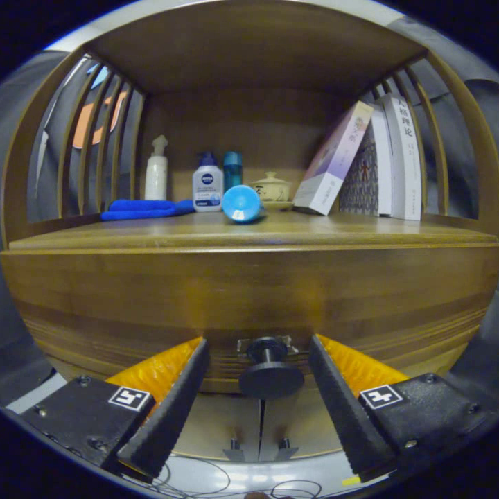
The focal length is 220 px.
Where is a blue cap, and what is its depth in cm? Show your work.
Location: (242, 205)
Edges: (222, 203), (260, 203)
Apparent size = 260 − 222 = 38 px
Real size ≈ 3.1 cm
Distance = focal length × real size / apparent size = 220 × 3.1 / 38 = 17.9 cm
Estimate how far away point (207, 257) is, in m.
0.121
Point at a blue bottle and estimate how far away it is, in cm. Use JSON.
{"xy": [233, 156], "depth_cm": 40.5}
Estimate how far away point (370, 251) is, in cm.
12.5
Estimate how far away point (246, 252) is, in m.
0.122
